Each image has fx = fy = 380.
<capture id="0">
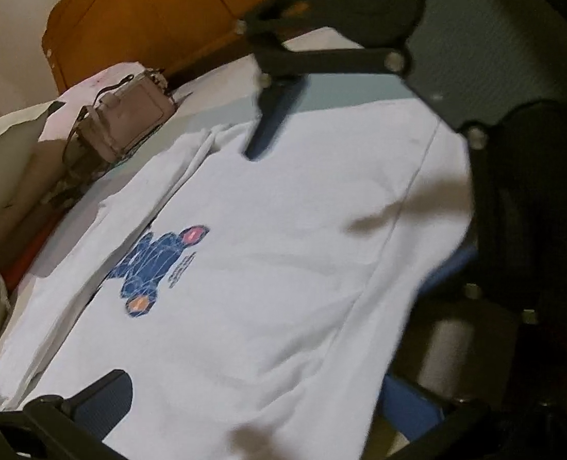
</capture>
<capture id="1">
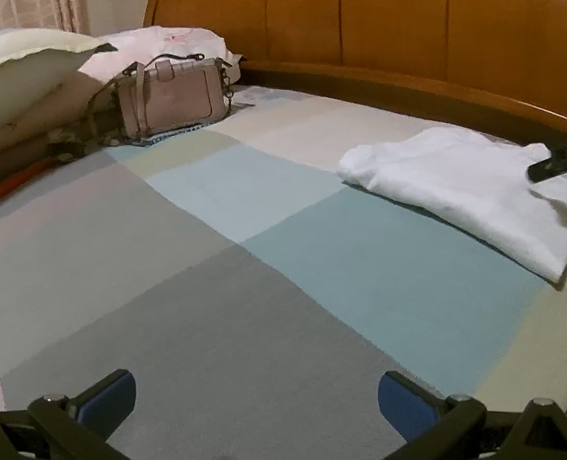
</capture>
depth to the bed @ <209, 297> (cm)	29.2
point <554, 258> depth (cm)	26.3
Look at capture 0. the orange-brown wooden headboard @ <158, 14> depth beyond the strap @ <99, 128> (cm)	22.0
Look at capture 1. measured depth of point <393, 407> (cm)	12.0
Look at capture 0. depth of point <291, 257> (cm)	24.4
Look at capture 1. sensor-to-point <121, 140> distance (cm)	68.1
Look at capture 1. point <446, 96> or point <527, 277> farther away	point <446, 96>
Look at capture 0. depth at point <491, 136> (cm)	11.4
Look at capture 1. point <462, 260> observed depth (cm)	30.2
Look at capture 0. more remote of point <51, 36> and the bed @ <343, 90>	point <51, 36>
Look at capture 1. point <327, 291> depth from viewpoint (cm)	28.8
